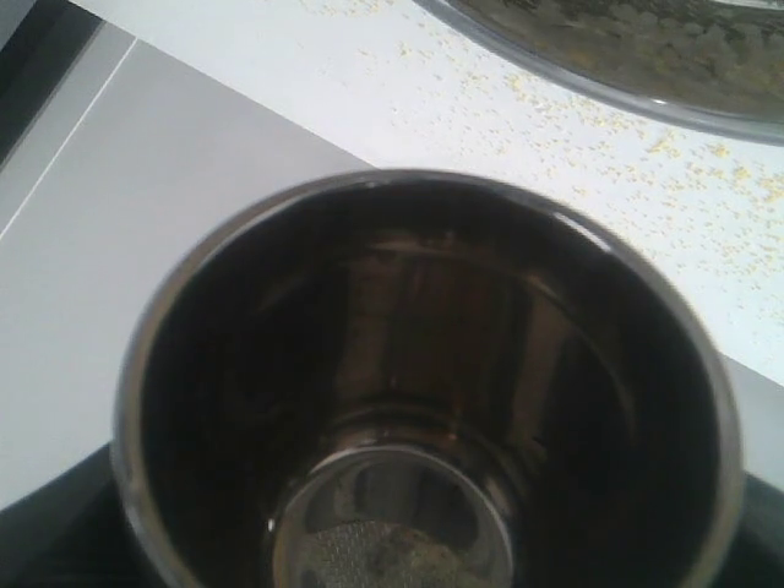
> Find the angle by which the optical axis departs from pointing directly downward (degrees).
83
